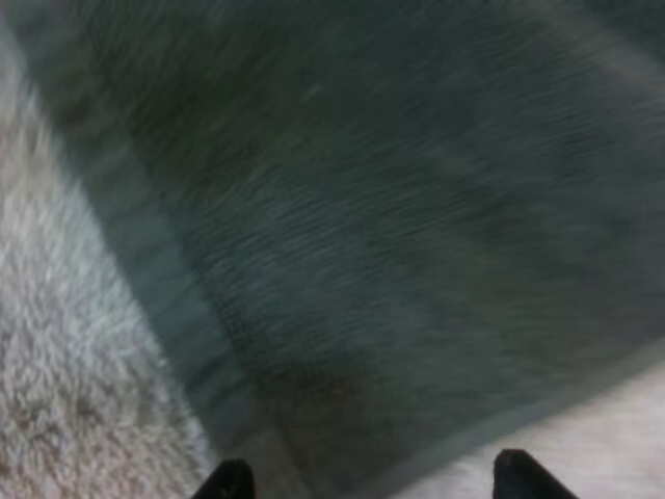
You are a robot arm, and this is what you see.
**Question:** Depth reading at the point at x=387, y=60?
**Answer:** Approx. 15.1 centimetres

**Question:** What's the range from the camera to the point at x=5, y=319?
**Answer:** Approx. 12.5 centimetres

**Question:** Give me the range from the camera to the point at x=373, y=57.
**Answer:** Approx. 15.0 centimetres

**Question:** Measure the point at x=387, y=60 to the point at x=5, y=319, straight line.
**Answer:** Approx. 10.0 centimetres

